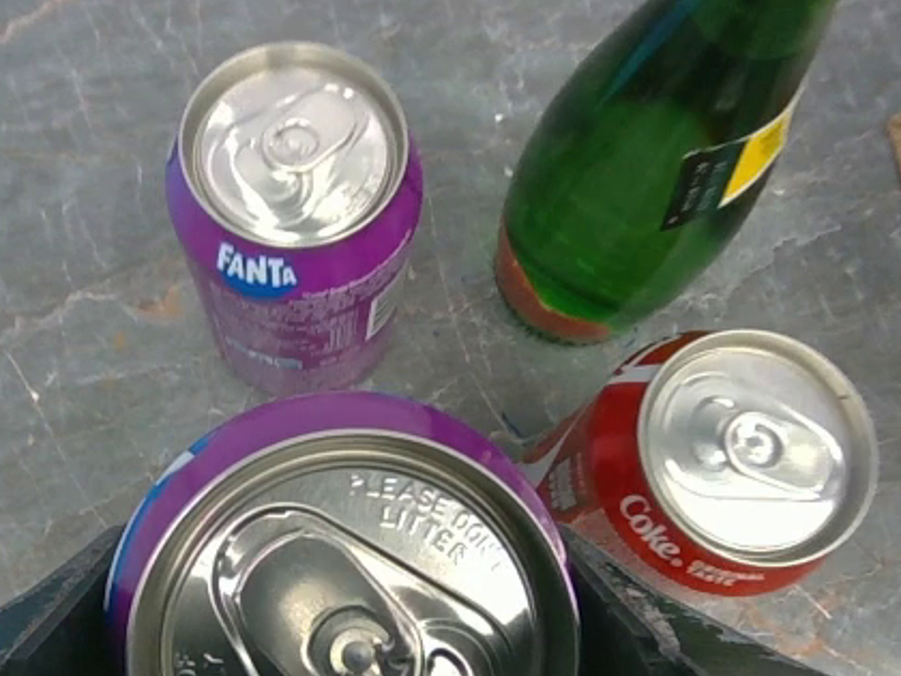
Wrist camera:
width (the purple Fanta can near (294, 168)):
61 millimetres
the green bottle near (648, 159) → the red aluminium drink can near (719, 464) length:
77 millimetres
the green bottle near (648, 159) camera depth:
204 millimetres
